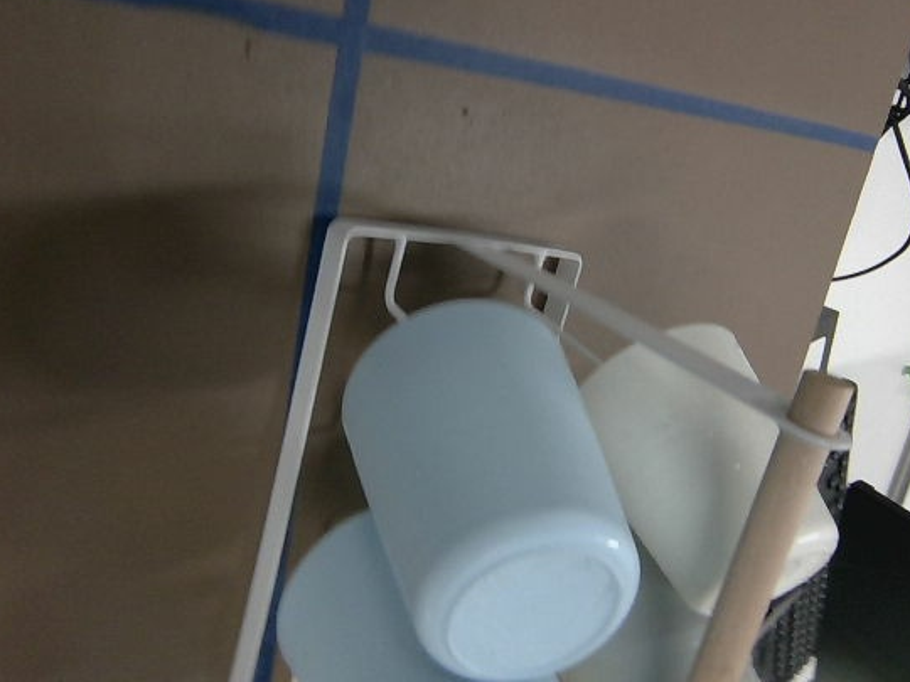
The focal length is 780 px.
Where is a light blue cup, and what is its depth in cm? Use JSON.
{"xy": [504, 534], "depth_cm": 17.7}
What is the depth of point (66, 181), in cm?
24.2
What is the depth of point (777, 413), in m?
0.216
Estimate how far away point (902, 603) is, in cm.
58.6
